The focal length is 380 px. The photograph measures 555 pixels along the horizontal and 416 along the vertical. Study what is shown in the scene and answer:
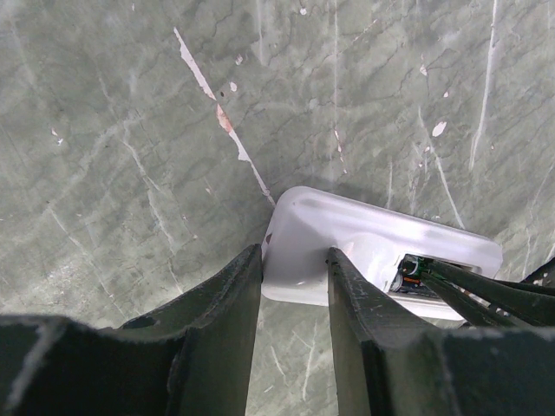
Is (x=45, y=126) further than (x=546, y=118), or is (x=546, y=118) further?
(x=546, y=118)

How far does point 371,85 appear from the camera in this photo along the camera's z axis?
150 millimetres

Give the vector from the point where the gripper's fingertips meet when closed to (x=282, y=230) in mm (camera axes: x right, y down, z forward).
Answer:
(-5, -10, -4)

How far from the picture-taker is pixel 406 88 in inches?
6.11

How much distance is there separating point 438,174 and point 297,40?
0.310ft

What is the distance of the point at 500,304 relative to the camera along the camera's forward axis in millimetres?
132

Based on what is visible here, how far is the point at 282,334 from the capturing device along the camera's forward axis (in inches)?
7.25

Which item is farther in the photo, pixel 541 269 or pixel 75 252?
pixel 541 269

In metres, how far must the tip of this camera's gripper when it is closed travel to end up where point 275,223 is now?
0.015

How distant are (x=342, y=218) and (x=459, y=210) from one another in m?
0.083

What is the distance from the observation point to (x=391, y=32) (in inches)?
5.67

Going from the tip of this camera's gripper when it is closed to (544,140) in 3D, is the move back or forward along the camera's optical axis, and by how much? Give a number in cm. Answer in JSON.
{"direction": "forward", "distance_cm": 4.3}

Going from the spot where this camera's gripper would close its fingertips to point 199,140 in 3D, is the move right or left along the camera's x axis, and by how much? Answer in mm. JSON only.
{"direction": "left", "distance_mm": 35}

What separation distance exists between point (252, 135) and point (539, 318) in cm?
12.1

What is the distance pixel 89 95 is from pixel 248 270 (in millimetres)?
75

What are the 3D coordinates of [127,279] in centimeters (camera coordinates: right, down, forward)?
(-5.7, 2.8, 14.9)

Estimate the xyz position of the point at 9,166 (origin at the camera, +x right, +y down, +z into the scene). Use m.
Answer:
(-0.083, -0.013, 0.124)

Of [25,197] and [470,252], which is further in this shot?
[470,252]

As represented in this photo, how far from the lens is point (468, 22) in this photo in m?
0.153

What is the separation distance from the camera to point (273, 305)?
176mm

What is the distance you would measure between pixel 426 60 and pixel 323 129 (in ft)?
0.176

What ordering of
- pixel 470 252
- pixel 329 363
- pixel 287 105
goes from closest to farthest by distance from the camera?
pixel 287 105 < pixel 470 252 < pixel 329 363

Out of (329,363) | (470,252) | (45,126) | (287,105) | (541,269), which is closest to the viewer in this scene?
(45,126)

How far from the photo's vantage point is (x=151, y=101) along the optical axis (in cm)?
12.9

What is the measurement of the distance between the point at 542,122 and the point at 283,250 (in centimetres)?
15.7

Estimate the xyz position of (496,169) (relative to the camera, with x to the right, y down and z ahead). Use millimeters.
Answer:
(116, -21, 189)

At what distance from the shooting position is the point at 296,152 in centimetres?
15.1
